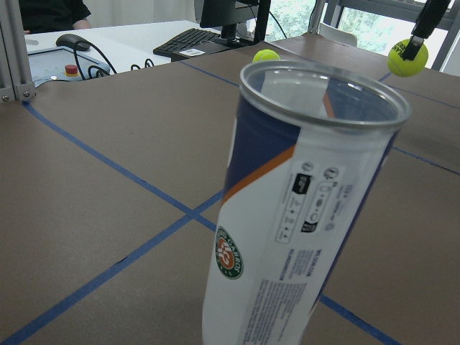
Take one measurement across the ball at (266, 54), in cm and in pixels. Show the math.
Real size ≈ 5.5 cm
Endpoints: (255, 56), (277, 54)
Apparent size = √((277 − 255)² + (56 − 54)²) = 22 px
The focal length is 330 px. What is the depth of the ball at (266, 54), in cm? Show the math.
Distance = focal length × real size ÷ apparent size = 330 × 5.5 ÷ 22 = 82.5 cm
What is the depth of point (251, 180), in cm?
15.1
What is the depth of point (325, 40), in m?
1.31
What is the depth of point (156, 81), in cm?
69.7
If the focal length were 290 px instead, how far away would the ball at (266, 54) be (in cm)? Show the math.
Distance = focal length × real size ÷ apparent size = 290 × 5.5 ÷ 22 = 72.5 cm
